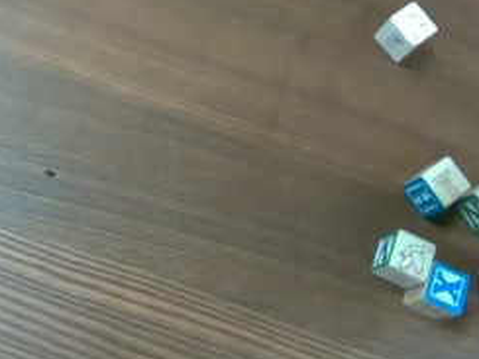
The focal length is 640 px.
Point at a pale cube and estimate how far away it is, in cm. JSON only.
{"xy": [409, 28], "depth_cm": 49.7}
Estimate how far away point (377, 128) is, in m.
0.50
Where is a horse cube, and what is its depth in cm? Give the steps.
Pixel: (440, 185)
Edge pixels: (414, 205), (459, 171)
Span in the image = √((459 − 414)² + (205 − 171)²) = 56 px
Real span ≈ 4.0 cm
Distance = focal length × real span / span in the image = 640 × 4.0 / 56 = 45.7 cm
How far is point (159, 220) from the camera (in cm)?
44.9
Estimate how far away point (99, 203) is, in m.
0.44
